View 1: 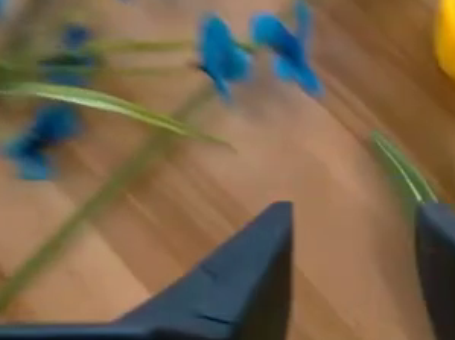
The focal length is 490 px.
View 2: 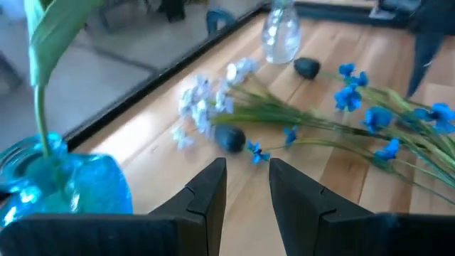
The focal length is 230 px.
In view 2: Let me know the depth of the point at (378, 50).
~45.7 cm
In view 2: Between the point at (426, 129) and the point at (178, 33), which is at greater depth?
the point at (178, 33)
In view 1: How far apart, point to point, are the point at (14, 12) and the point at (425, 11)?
~19.6 cm
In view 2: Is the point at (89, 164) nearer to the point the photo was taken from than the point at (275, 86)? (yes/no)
yes
